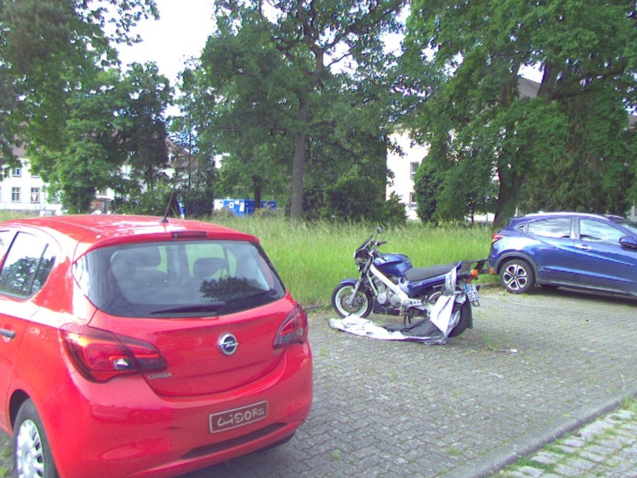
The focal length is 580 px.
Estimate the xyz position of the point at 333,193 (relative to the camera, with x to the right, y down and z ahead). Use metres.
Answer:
(0.90, -2.81, 36.88)

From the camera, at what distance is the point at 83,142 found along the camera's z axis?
4550 centimetres

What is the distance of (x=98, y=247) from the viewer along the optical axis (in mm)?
2960

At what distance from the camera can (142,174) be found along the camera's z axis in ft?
157

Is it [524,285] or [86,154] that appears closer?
[524,285]

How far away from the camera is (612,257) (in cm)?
1068

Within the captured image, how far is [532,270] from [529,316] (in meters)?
2.87

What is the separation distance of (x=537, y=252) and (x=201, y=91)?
1913 cm

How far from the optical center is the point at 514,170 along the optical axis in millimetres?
33381

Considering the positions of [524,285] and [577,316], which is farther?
[524,285]

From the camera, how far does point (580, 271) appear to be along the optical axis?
11130 mm

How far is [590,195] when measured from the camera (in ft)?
155

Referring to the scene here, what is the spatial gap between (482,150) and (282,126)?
33.9 ft

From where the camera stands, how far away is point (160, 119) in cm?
5124

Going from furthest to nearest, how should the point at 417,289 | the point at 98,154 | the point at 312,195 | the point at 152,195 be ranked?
the point at 152,195 > the point at 98,154 > the point at 312,195 > the point at 417,289

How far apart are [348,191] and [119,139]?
2854 centimetres

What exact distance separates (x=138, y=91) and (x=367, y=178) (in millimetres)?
28769

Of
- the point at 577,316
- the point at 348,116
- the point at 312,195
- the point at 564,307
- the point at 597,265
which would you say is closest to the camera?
the point at 577,316

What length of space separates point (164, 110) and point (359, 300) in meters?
47.1

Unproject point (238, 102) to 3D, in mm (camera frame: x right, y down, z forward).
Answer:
(-4173, -6857, 29678)

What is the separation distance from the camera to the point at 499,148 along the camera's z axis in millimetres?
29829

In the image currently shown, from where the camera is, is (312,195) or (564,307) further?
(312,195)

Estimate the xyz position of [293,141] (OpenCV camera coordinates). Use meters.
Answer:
(-1.56, -5.55, 34.09)
